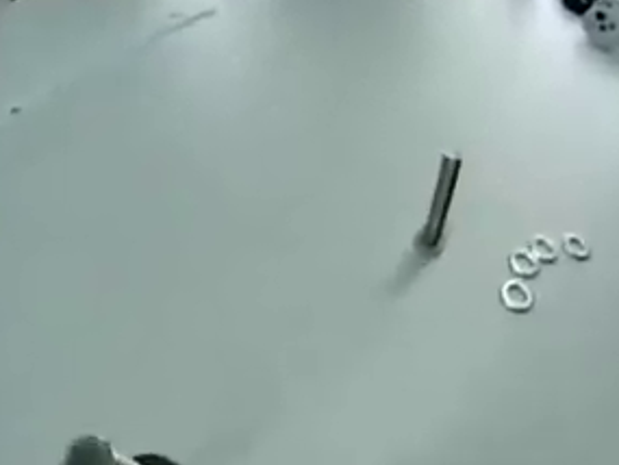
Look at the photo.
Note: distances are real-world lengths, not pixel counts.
Q: distance between the point at column 159, row 450 and the point at column 585, row 422?
Answer: I'd say 0.197 m.
the depth at the point at column 329, row 1?
Answer: Estimated at 0.523 m.
Pick the farther one: the point at column 585, row 422 or the point at column 200, row 235.
Answer: Probably the point at column 200, row 235.
What is the depth value of the point at column 402, row 446?
Answer: 0.172 m, roughly.
Please verify whether the lens is less than 0.1 m from the point at column 148, row 274. Yes or no?
Answer: no
which of the point at column 357, row 5 and the point at column 159, row 450 does the camera see from farther away
Answer: I think the point at column 357, row 5.
Q: distance between the point at column 148, row 274 and the point at column 329, row 1?
Answer: Roughly 0.441 m.
How much is the distance from the point at column 402, row 446 to the point at column 357, row 5?
Answer: About 0.501 m, straight-line.
